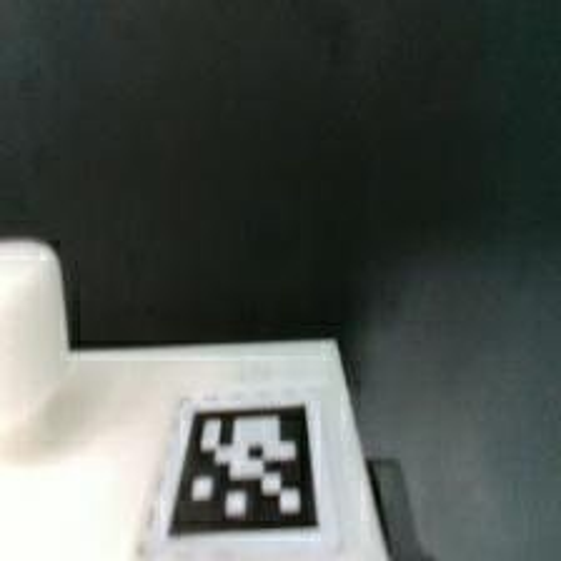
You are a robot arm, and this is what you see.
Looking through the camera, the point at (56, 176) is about 8.8 centimeters away.
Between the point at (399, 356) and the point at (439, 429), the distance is 1.5 centimeters.
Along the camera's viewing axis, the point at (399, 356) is 9.6 centimeters out.
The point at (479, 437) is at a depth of 10.0 centimeters.
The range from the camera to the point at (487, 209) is 9.1 centimeters.
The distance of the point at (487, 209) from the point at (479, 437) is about 3.3 centimeters.
